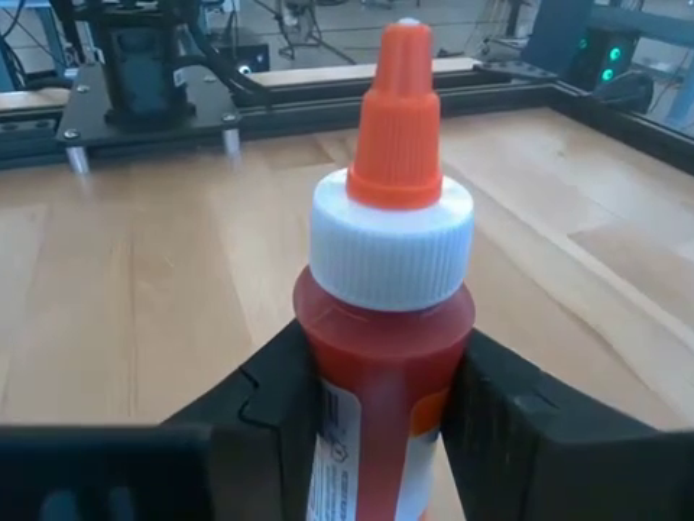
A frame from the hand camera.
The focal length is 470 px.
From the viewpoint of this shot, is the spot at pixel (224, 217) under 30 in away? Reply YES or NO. YES
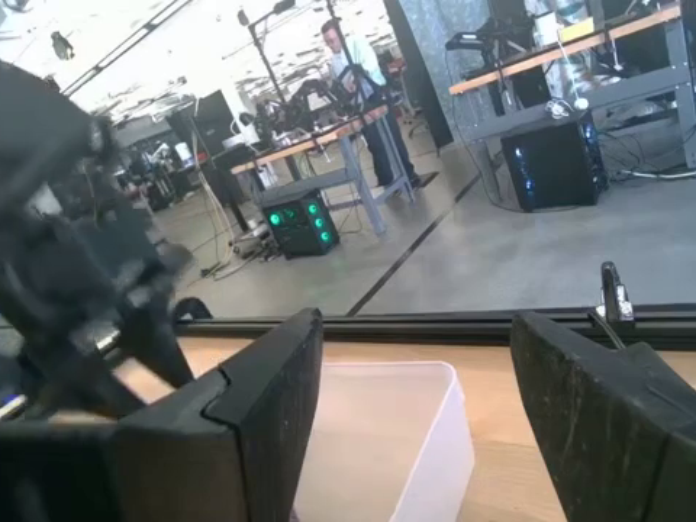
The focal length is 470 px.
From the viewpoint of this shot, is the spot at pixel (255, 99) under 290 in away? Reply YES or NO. YES
